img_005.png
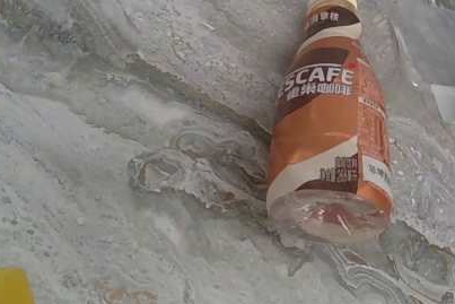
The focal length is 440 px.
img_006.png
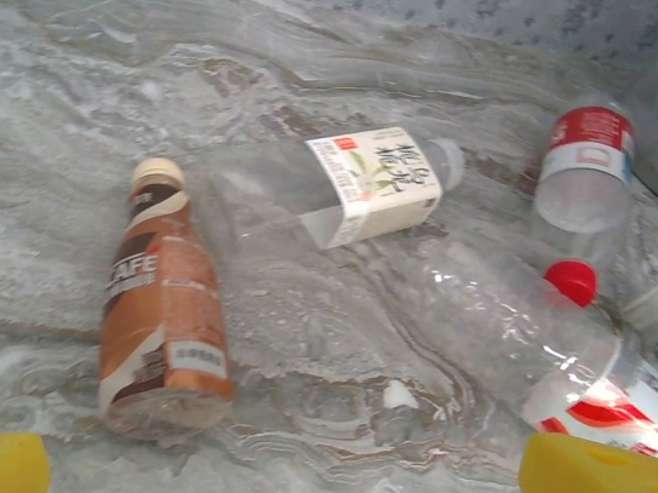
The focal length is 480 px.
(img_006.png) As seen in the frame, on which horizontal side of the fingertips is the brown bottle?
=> left
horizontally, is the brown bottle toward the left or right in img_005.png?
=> right
